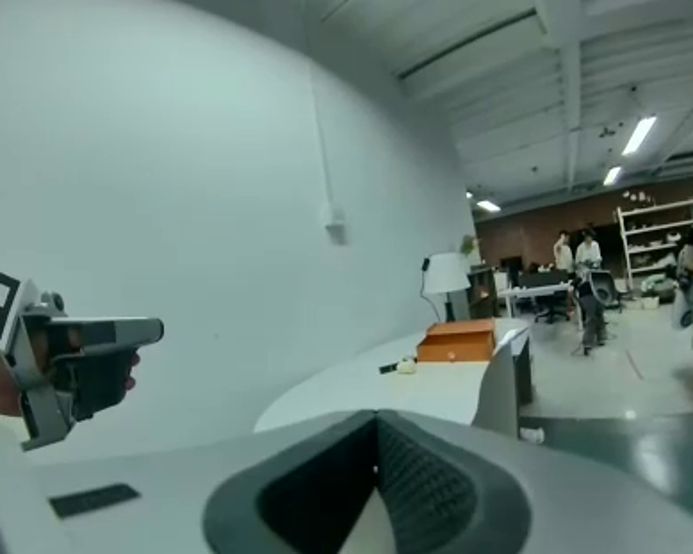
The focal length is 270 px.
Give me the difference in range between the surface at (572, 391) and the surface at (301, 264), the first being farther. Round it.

About 76 centimetres.

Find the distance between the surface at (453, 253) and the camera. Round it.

About 115 centimetres.

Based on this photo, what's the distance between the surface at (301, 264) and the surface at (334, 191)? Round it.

About 38 centimetres.

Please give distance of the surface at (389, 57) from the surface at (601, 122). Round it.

About 286 centimetres.

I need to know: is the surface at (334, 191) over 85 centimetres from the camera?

Yes.

